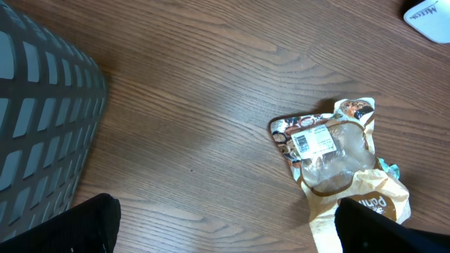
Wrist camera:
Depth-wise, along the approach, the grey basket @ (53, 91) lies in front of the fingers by 9 cm.
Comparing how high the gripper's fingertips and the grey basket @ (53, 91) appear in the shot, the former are lower.
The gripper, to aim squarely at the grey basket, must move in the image up.
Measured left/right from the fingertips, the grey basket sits 12 cm left.
